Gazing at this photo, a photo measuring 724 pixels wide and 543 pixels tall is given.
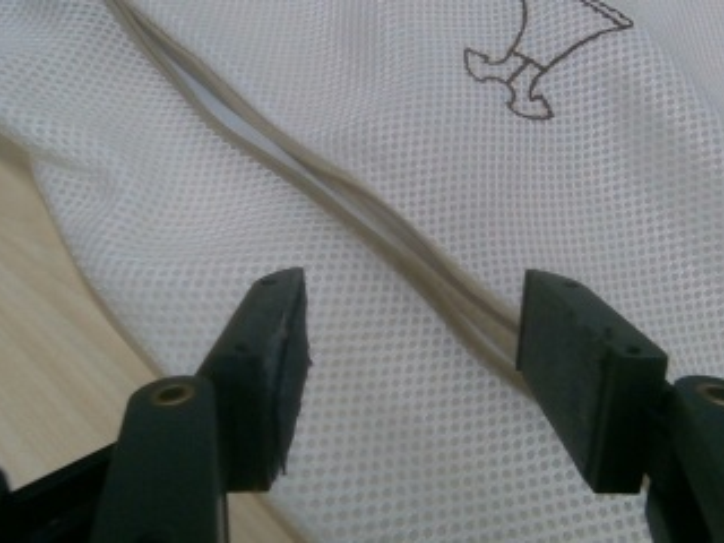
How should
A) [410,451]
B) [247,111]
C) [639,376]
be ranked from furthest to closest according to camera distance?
[247,111] → [410,451] → [639,376]

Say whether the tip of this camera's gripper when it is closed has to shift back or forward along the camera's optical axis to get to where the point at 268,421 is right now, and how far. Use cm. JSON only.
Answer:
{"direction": "back", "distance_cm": 4.0}

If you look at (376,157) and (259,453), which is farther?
(376,157)

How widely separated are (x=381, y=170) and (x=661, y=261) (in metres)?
0.107

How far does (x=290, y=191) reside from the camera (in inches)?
7.38

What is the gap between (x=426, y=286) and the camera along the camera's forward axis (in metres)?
0.169

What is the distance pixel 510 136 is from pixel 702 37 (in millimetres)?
136

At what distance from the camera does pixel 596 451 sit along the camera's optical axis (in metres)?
0.075

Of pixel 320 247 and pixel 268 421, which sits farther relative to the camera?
pixel 320 247

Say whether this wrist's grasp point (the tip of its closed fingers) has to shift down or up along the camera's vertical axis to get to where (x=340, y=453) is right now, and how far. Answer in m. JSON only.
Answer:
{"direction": "down", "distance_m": 0.046}

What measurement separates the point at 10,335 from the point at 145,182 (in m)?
0.069

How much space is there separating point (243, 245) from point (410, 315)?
0.208ft

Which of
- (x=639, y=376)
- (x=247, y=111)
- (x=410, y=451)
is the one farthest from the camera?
(x=247, y=111)

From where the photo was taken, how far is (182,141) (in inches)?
7.74

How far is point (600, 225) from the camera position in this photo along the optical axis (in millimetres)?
181

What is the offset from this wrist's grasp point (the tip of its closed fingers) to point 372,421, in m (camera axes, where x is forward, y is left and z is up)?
(0.038, 0.007, -0.040)

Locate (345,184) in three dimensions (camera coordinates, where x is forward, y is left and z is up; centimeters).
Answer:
(18.1, 0.6, 3.2)

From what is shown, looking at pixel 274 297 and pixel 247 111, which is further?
pixel 247 111

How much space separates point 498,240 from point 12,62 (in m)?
0.206

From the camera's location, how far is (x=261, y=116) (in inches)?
7.68

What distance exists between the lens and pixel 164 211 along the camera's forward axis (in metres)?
0.182

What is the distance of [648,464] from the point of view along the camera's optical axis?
2.84 inches

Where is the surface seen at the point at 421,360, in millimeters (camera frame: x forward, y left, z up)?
(159, -19, -29)

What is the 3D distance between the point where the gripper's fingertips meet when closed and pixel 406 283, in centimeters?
5.8

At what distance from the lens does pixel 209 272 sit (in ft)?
0.549

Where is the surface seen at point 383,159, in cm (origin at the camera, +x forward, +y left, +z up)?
(18.4, -0.8, 4.2)

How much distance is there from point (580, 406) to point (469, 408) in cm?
7.7
